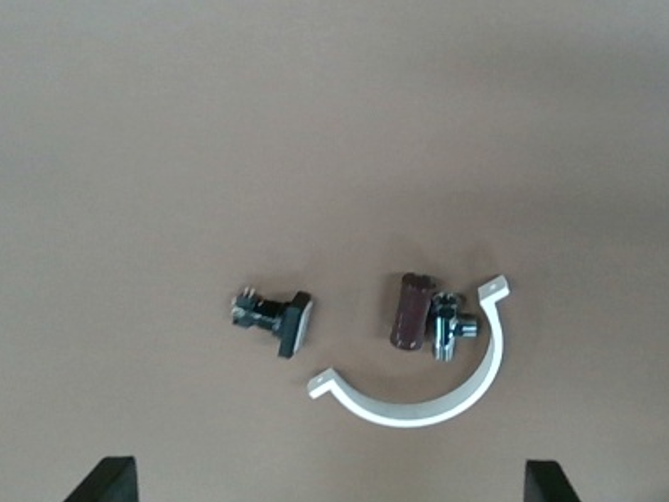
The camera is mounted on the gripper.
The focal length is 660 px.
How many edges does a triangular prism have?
A triangular prism has nine edges.
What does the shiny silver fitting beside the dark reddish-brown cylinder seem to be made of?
It seems to be made of metal.
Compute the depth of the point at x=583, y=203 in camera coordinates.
~52.6 centimeters
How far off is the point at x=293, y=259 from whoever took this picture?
~55.9 centimeters
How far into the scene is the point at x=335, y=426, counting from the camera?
~62.3 centimeters
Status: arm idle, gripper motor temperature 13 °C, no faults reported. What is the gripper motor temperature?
13 °C
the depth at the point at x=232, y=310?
~58.1 centimeters
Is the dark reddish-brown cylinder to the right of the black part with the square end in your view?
Yes, it is.
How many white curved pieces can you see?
There is one white curved piece.
